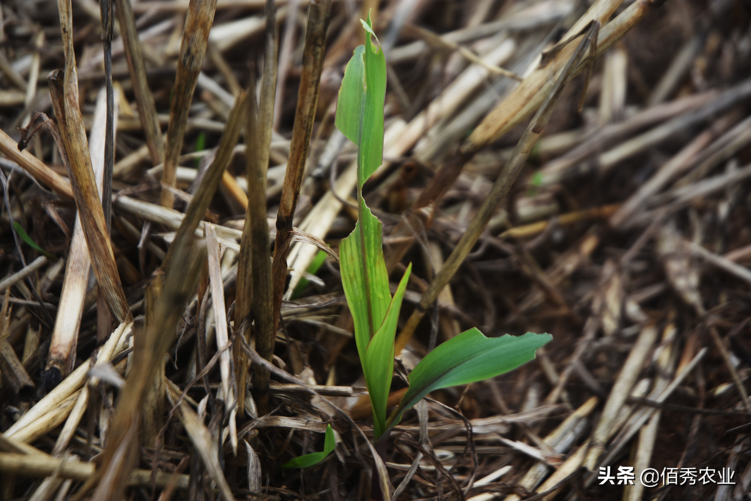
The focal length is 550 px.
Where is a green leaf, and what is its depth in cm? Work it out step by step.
Location: (384, 359)
Opposite edges: (376, 438), (411, 263)
Span in the image = √((411 - 376)² + (438 - 263)²) = 178 px
Physical span ≈ 5.8 cm
Distance = focal length · physical span / span in the image = 550 · 5.8 / 178 = 17.9 cm
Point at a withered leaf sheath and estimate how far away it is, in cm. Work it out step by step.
Location: (83, 171)
Opposite edges: (58, 0), (119, 320)
Span in the image = √((119 - 58)² + (320 - 0)²) = 326 px
Physical span ≈ 11.5 cm
Distance = focal length · physical span / span in the image = 550 · 11.5 / 326 = 19.4 cm
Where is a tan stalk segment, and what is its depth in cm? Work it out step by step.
Location: (501, 185)
Opposite edges: (397, 352), (598, 23)
Span in the image = √((598 - 397)² + (352 - 23)²) = 386 px
Physical span ≈ 13.2 cm
Distance = focal length · physical span / span in the image = 550 · 13.2 / 386 = 18.8 cm
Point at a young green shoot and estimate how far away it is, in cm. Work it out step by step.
Location: (373, 273)
Opposite edges: (362, 22), (426, 393)
Span in the image = √((426 - 362)² + (393 - 22)²) = 376 px
Physical span ≈ 12.2 cm
Distance = focal length · physical span / span in the image = 550 · 12.2 / 376 = 17.8 cm
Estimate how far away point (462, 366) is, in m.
0.177
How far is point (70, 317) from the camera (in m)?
0.205
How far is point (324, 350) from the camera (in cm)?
23.1
